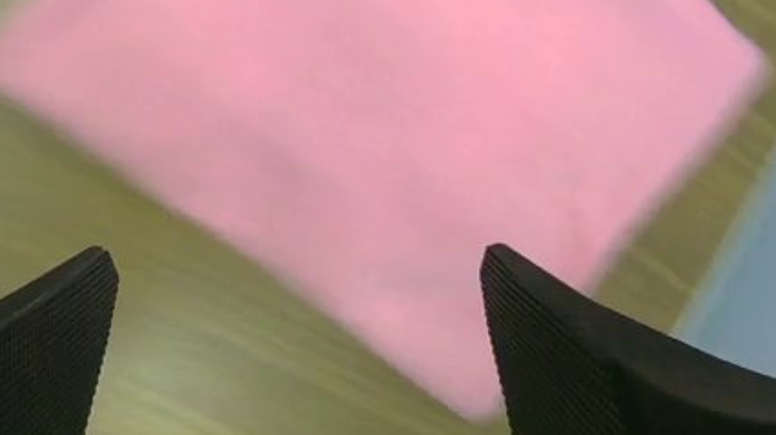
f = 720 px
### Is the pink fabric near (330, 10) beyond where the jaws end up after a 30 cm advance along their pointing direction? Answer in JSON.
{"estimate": false}

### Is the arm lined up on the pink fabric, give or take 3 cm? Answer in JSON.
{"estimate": false}

